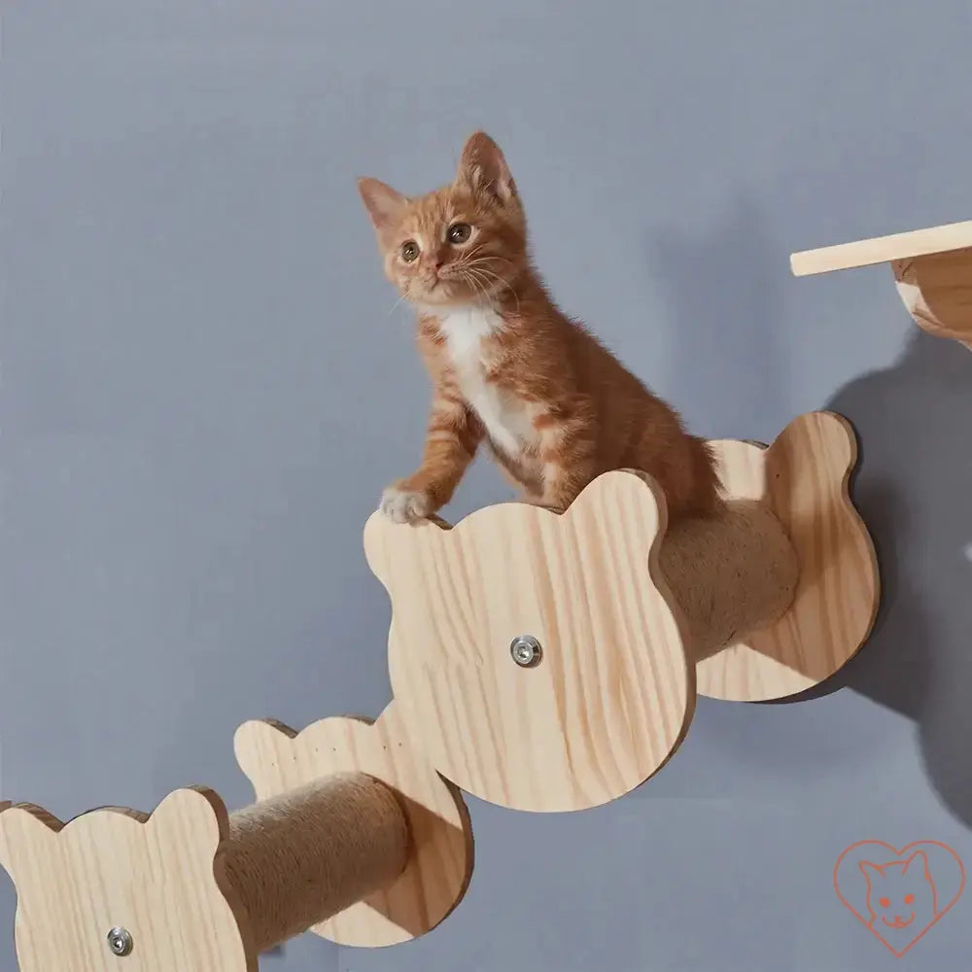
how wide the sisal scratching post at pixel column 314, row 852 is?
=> The sisal scratching post at pixel column 314, row 852: about 8.1 cm.
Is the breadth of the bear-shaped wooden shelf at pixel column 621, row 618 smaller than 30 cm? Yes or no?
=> yes
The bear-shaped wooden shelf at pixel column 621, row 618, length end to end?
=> I'd put the bear-shaped wooden shelf at pixel column 621, row 618 at 29.5 cm.
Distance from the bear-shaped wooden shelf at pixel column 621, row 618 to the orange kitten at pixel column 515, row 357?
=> About 17.7 cm.
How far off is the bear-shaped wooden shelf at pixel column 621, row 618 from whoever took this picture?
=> It's about 108.5 cm away.
